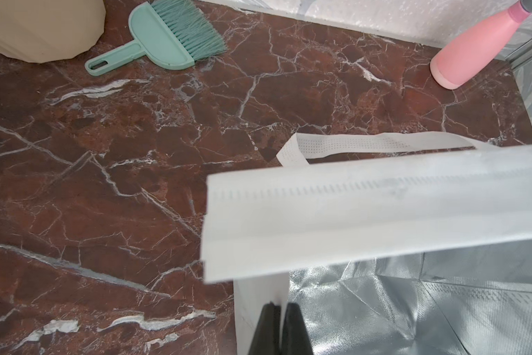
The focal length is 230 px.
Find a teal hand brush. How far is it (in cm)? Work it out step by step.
Location: (175, 35)
Opposite edges: (89, 73), (204, 17)
Size in the image = √((204 − 89)² + (73 − 17)²) = 128 px
Actual size ≈ 19.1 cm
Depth = focal length × actual size ÷ size in the image = 230 × 19.1 ÷ 128 = 34.3 cm
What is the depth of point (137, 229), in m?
0.293
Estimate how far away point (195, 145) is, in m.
0.340
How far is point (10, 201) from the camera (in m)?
0.269
